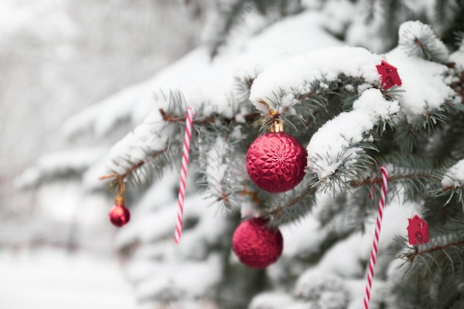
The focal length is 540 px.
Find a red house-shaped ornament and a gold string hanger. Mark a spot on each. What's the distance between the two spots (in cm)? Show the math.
Red house-shaped ornament: at (388, 75), depth: about 52.1 cm
Gold string hanger: at (274, 117), depth: about 53.8 cm
Gap in the image plane: about 11.5 cm
Depth gap = 53.8 - 52.1 = 1.7 cm
Straight-line distance = sqrt(gap in the image plane^2 + depth gap^2) = sqrt(11.5^2 + 1.7^2) = 11.6 cm
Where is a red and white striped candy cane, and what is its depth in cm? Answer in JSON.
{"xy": [183, 175], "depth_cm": 57.9}
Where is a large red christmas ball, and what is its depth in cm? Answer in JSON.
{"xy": [276, 162], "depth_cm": 51.4}
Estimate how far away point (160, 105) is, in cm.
57.9
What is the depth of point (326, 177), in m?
0.48
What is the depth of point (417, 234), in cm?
52.8
